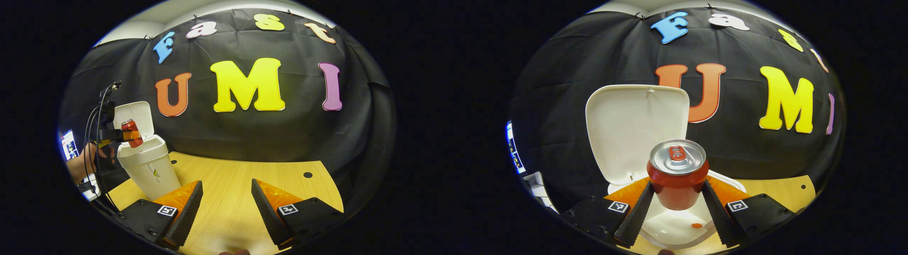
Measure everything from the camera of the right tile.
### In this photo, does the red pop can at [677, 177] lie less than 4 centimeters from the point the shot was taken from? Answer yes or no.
No.

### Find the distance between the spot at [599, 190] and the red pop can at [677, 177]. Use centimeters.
Roughly 81.5 centimeters.

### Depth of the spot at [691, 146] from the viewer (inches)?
Roughly 4.6 inches.

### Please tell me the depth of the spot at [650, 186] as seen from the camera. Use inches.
Roughly 4.4 inches.

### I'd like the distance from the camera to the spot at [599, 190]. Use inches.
Roughly 20.3 inches.

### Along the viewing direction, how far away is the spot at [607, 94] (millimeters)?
Roughly 113 millimeters.

